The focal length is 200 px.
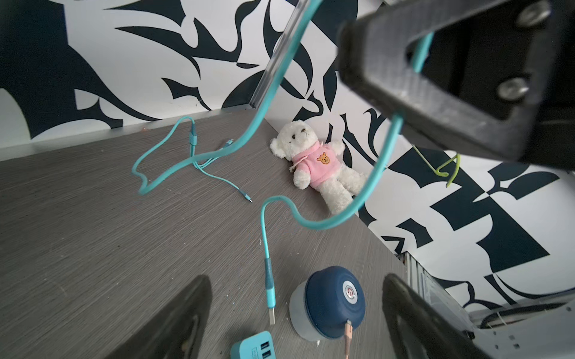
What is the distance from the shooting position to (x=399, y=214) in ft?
2.206

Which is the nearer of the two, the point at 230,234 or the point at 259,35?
the point at 230,234

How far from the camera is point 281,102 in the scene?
72.3cm

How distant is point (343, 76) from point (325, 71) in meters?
0.636

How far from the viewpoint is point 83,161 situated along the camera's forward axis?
31.1 cm

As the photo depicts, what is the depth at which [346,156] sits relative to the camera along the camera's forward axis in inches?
26.98

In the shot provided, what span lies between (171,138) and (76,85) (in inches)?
6.09

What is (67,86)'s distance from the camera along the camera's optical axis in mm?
294

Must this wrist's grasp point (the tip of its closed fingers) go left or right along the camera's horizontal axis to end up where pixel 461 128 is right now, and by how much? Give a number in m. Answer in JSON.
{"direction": "right", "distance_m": 0.052}

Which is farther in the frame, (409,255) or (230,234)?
(409,255)

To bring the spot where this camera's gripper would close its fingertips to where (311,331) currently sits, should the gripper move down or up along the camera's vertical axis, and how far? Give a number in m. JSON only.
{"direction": "down", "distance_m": 0.181}

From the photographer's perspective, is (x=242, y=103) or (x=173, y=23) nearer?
(x=173, y=23)

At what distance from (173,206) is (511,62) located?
406mm

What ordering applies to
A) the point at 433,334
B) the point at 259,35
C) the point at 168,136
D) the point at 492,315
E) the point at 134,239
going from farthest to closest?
the point at 492,315, the point at 259,35, the point at 168,136, the point at 134,239, the point at 433,334

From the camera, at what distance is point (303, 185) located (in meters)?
0.551

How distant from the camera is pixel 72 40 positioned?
266 millimetres

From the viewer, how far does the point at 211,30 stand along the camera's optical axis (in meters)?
0.419

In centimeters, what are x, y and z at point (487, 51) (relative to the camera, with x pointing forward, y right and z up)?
(7.0, 6.8, 4.0)

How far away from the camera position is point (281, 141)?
0.603 m

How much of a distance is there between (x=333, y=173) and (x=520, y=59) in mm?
527

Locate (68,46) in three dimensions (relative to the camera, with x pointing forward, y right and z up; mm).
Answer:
(267, -299, 157)

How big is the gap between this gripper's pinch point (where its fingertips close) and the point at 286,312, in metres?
0.311

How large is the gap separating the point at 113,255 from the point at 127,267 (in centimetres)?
2.2

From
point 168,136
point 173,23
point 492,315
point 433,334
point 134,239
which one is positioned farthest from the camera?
point 492,315

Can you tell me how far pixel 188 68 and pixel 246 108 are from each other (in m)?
0.273

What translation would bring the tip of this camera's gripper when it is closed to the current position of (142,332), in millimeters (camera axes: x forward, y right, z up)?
(-33, -46, 4)

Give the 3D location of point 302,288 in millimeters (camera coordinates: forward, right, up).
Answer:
(343, 16, -185)
